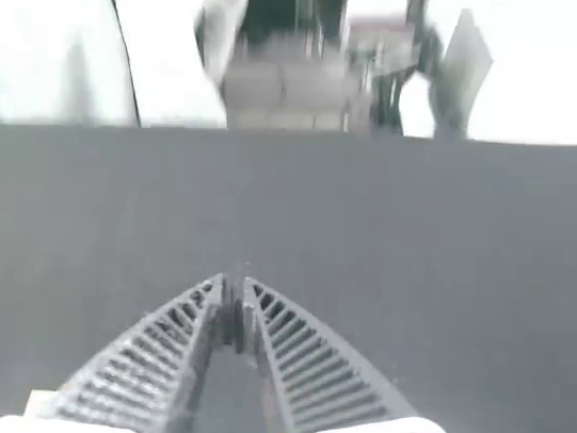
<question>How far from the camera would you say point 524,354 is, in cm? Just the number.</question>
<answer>37.4</answer>
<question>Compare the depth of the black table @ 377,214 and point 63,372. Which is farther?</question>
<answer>black table @ 377,214</answer>
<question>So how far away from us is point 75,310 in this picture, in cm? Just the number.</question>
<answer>39.5</answer>
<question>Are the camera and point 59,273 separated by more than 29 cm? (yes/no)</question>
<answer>yes</answer>
